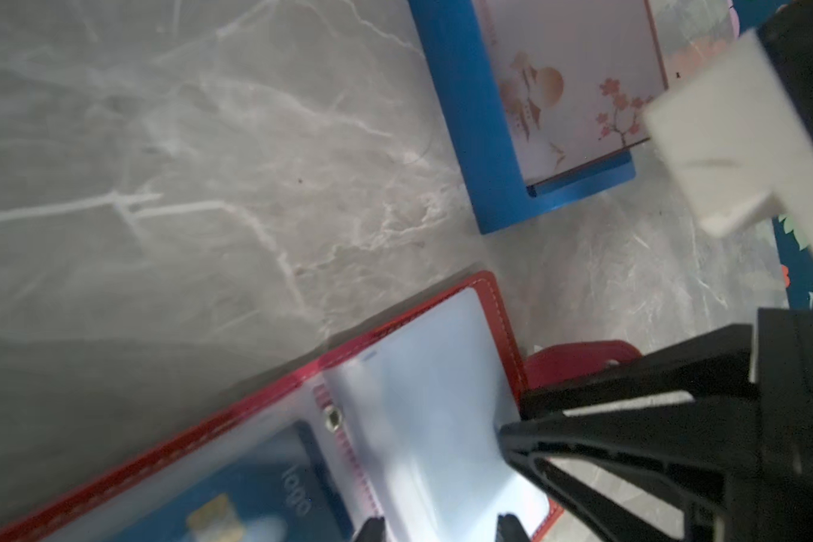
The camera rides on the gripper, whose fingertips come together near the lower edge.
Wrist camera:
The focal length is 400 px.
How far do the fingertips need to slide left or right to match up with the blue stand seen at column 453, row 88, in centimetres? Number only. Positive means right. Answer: 0.5
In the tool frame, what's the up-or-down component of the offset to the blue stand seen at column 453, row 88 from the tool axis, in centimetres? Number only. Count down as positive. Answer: -8.9
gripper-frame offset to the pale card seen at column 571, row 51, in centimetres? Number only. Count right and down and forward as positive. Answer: [4.7, -10.0, 10.5]
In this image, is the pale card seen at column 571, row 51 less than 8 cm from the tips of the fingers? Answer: No.
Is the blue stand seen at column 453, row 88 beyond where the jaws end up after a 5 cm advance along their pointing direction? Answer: Yes.
